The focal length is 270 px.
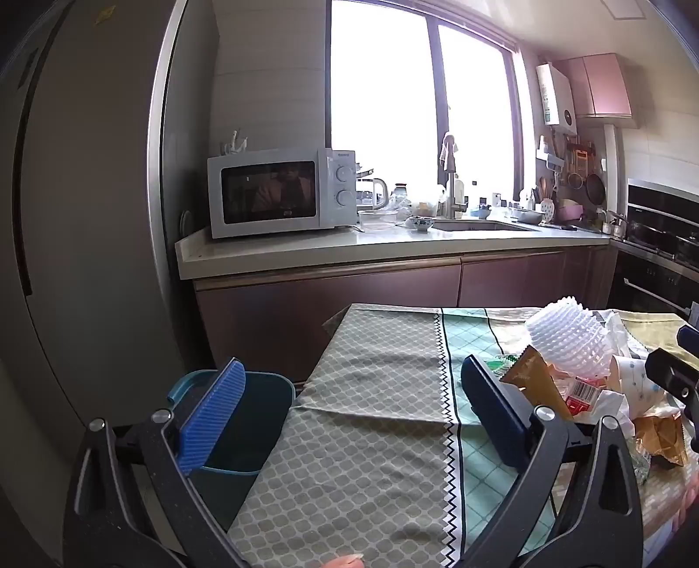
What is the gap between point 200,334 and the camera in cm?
63.8

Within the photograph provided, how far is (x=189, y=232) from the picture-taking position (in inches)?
24.49

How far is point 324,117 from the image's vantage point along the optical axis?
3.379 ft

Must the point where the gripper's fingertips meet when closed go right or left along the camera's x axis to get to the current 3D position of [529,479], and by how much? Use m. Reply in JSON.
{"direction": "right", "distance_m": 0.039}

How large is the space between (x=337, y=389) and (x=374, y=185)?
973 mm

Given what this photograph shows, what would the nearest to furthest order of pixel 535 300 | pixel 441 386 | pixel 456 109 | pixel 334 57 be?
pixel 441 386, pixel 535 300, pixel 334 57, pixel 456 109

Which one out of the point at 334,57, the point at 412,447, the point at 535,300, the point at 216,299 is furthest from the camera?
the point at 334,57

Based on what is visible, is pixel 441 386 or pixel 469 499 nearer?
pixel 469 499

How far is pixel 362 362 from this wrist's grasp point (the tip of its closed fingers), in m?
0.22

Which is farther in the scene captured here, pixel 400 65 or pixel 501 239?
pixel 400 65

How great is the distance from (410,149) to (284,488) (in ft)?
4.91

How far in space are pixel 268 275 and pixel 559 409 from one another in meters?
0.59

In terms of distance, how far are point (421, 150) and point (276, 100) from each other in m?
0.81

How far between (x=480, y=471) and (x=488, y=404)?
0.16 meters

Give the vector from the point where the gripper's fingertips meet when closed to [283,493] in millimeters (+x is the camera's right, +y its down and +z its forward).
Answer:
(-55, 133, 30)

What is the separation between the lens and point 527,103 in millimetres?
1329

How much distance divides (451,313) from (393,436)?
284 millimetres

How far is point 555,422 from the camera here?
0.173ft

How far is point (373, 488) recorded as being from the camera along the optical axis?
16.9cm

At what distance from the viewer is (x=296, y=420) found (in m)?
0.24

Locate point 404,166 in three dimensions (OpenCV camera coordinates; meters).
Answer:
(0.277, -0.617, 1.332)

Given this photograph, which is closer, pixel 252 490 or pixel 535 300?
pixel 252 490

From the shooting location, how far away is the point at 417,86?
120.4 centimetres

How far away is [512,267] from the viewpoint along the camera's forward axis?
2.726 ft

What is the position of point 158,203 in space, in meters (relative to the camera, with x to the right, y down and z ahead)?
(-0.411, -0.166, 0.443)

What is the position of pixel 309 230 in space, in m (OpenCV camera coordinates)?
(-0.138, -0.166, 0.840)

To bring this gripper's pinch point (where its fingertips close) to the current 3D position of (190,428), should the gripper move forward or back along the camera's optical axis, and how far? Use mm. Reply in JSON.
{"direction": "back", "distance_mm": 70}
